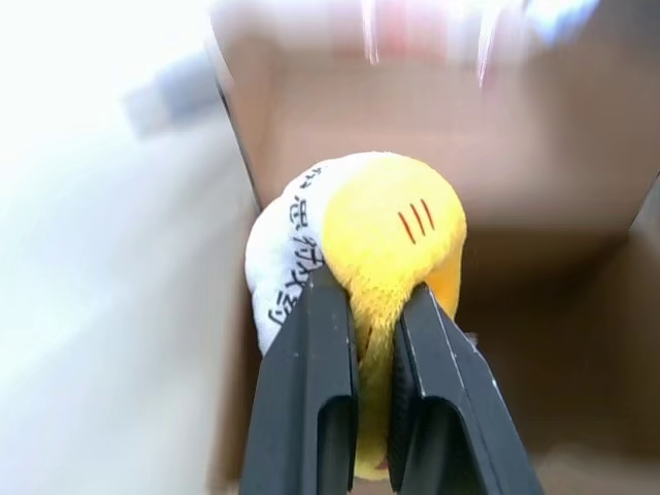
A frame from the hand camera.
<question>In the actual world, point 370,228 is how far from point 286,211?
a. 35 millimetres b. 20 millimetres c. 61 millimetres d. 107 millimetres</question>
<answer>a. 35 millimetres</answer>
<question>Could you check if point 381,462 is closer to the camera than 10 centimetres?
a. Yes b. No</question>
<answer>a. Yes</answer>
